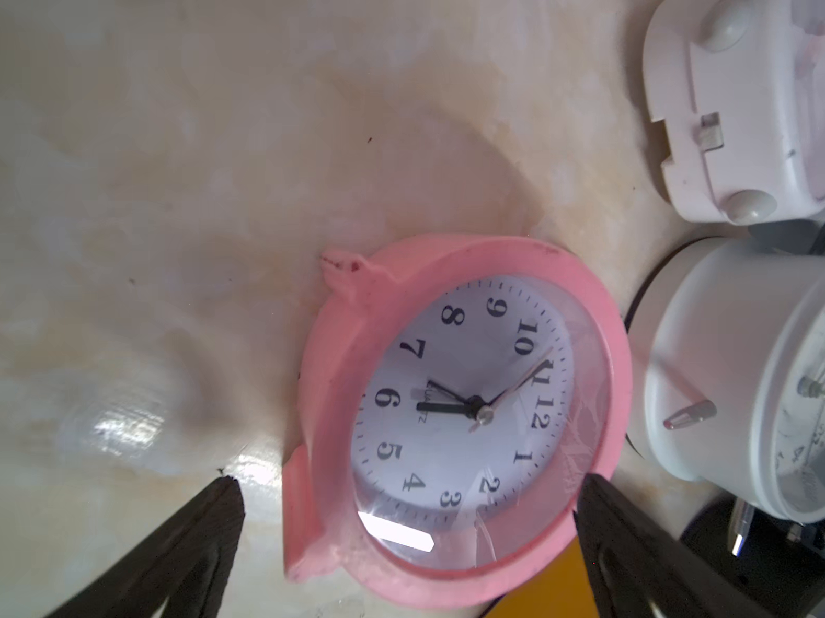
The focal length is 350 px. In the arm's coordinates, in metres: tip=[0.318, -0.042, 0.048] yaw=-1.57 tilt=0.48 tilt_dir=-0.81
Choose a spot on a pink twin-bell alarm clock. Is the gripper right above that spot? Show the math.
Pink twin-bell alarm clock: pixel (462, 412)
Spot straight below the gripper: (369, 434)
Gap right in the image ≈ 0.020 m
Gap up in the image ≈ 0.018 m
Image right, in the arm's axes = (cos(yaw), sin(yaw)) = (cos(-1.57), sin(-1.57)) = (0.001, -1.000)
Image up, in the arm's axes = (-sin(yaw), cos(yaw)) = (1.000, 0.001)
Move = gap right * image right + gap up * image up = 0.020 * (0.001, -1.000) + 0.018 * (1.000, 0.001) = (0.018, -0.020) m
Goal = tip + move = (0.318, -0.042) + (0.018, -0.020) = (0.336, -0.062) m
Length of the move = sqrt(0.018^2 + (-0.020)^2) = 0.027 m
Lined up (within 0.02 m)? 0.027 >= 0.02, so no
